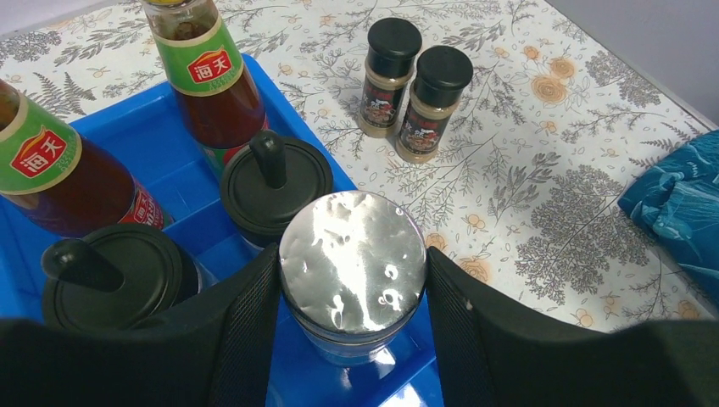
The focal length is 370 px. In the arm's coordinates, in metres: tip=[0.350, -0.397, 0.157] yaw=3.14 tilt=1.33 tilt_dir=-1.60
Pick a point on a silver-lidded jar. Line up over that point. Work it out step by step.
Silver-lidded jar: pixel (353, 275)
Spot straight below the gripper: (355, 253)
Error right in the picture ~ -0.003 m
Error up in the picture ~ -0.015 m
Picture right, in the arm's axes = (cos(yaw), sin(yaw)) = (cos(3.14), sin(3.14)) = (-1.000, 0.002)
Picture up, in the arm's axes = (-sin(yaw), cos(yaw)) = (-0.002, -1.000)
Move = error right * picture right + error up * picture up = -0.003 * (-1.000, 0.002) + (-0.015) * (-0.002, -1.000) = (0.003, 0.015) m
New position = tip + move = (0.350, -0.397) + (0.003, 0.015) = (0.353, -0.382) m
Distance to move = sqrt(0.003**2 + 0.015**2) = 0.015 m
Lined up already (within 0.02 m)? 0.015 < 0.02, so yes
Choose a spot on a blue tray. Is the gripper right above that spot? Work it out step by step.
Blue tray: pixel (138, 129)
Spot straight below the gripper: (355, 253)
Error right in the picture ~ -0.151 m
Error up in the picture ~ 0.117 m
Picture right, in the arm's axes = (cos(yaw), sin(yaw)) = (cos(3.14), sin(3.14)) = (-1.000, 0.002)
Picture up, in the arm's axes = (-sin(yaw), cos(yaw)) = (-0.002, -1.000)
Move = error right * picture right + error up * picture up = -0.151 * (-1.000, 0.002) + 0.117 * (-0.002, -1.000) = (0.151, -0.117) m
New position = tip + move = (0.350, -0.397) + (0.151, -0.117) = (0.501, -0.514) m
Distance to move = sqrt(0.151**2 + (-0.117)**2) = 0.191 m
Lined up (within 0.02 m)? 0.191 >= 0.02, so no
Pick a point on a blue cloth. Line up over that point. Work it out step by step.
Blue cloth: pixel (670, 201)
Spot straight below the gripper: (355, 253)
Error right in the picture ~ 0.286 m
Error up in the picture ~ 0.097 m
Picture right, in the arm's axes = (cos(yaw), sin(yaw)) = (cos(3.14), sin(3.14)) = (-1.000, 0.002)
Picture up, in the arm's axes = (-sin(yaw), cos(yaw)) = (-0.002, -1.000)
Move = error right * picture right + error up * picture up = 0.286 * (-1.000, 0.002) + 0.097 * (-0.002, -1.000) = (-0.286, -0.096) m
New position = tip + move = (0.350, -0.397) + (-0.286, -0.096) = (0.064, -0.493) m
Distance to move = sqrt((-0.286)**2 + (-0.096)**2) = 0.302 m
Lined up already (within 0.02 m)? 0.302 >= 0.02, so no
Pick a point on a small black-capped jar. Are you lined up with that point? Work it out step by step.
Small black-capped jar: pixel (445, 71)
Spot straight below the gripper: (355, 253)
Error right in the picture ~ 0.066 m
Error up in the picture ~ 0.151 m
Picture right, in the arm's axes = (cos(yaw), sin(yaw)) = (cos(3.14), sin(3.14)) = (-1.000, 0.002)
Picture up, in the arm's axes = (-sin(yaw), cos(yaw)) = (-0.002, -1.000)
Move = error right * picture right + error up * picture up = 0.066 * (-1.000, 0.002) + 0.151 * (-0.002, -1.000) = (-0.066, -0.151) m
New position = tip + move = (0.350, -0.397) + (-0.066, -0.151) = (0.284, -0.548) m
Distance to move = sqrt((-0.066)**2 + (-0.151)**2) = 0.165 m
Lined up (within 0.02 m)? 0.165 >= 0.02, so no
